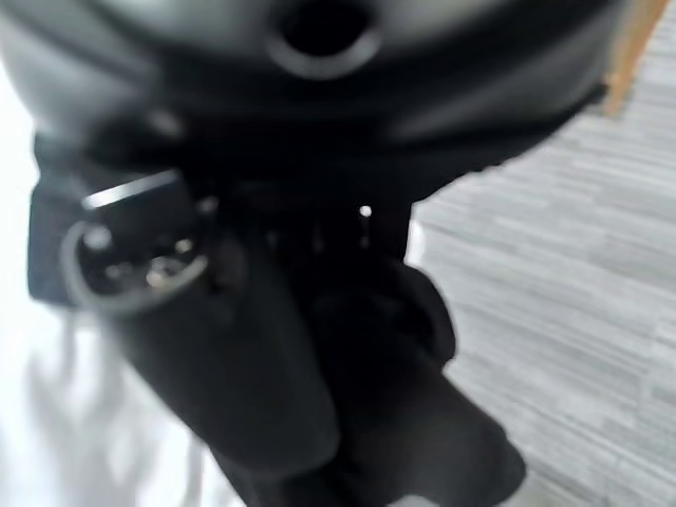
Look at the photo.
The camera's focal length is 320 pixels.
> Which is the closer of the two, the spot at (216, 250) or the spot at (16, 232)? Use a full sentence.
For the spot at (216, 250) versus the spot at (16, 232), closer to the camera is the spot at (216, 250).
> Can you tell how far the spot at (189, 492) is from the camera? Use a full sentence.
In camera coordinates, the spot at (189, 492) has a depth of 26.7 cm.
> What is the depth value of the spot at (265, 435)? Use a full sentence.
Measured from the camera, the spot at (265, 435) is 9.1 cm away.
